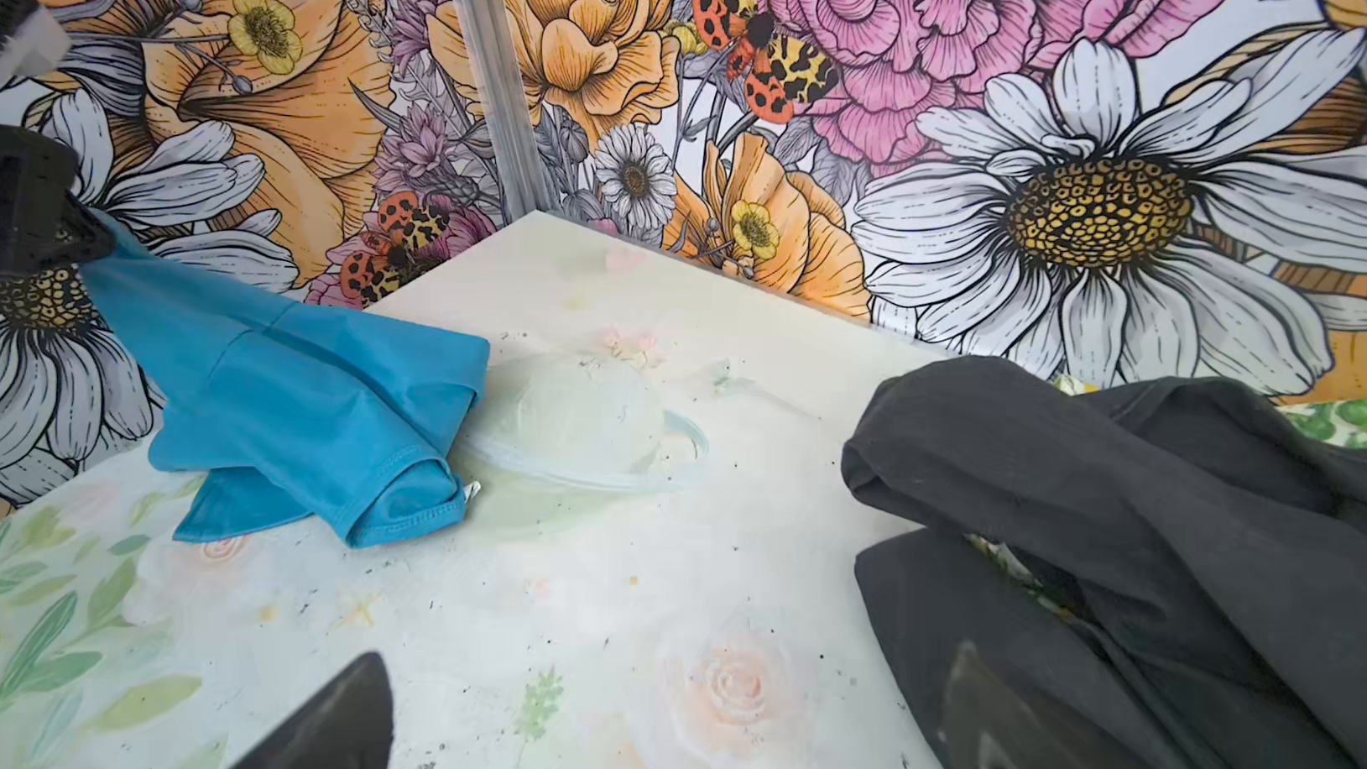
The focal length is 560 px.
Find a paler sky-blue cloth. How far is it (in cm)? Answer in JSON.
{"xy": [317, 401], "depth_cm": 38.5}
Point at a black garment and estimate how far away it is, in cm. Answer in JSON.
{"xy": [1274, 650], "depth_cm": 19.6}
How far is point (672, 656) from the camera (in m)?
0.33
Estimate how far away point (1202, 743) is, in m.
0.21
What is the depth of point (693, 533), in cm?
38.3
